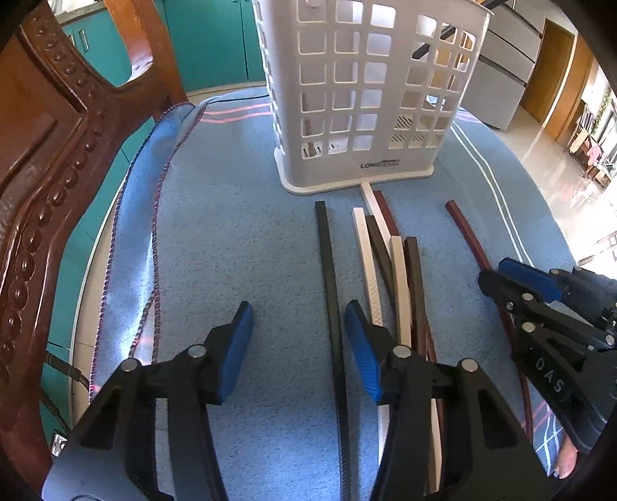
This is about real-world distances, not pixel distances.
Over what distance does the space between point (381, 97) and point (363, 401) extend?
165mm

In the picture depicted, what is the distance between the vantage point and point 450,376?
6.4 centimetres

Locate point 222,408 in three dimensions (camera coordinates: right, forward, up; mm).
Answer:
(-39, 96, -81)

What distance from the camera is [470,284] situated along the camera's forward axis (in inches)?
4.91

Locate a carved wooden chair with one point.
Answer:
(42, 162)

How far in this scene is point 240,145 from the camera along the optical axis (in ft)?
0.61

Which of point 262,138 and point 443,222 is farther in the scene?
point 262,138

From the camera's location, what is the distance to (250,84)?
1.15 metres

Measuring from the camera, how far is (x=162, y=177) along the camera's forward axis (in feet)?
0.51

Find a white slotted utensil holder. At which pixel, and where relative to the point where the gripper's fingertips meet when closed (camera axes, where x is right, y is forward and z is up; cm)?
(362,96), offset (3.6, -2.3, 11.9)

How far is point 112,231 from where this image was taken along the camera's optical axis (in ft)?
0.44

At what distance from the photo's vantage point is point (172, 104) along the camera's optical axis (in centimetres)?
17.2

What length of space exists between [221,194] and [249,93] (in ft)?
0.52

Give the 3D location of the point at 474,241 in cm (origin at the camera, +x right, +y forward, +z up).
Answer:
(12.7, 13.6, 0.6)

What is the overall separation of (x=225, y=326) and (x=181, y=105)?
21.8cm

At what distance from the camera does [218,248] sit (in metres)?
0.14

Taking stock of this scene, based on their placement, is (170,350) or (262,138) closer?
(170,350)

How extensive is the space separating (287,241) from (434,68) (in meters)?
0.14

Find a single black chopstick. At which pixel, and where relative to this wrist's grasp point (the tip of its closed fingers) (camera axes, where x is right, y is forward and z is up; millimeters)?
[328,278], offset (17, 1, 19)
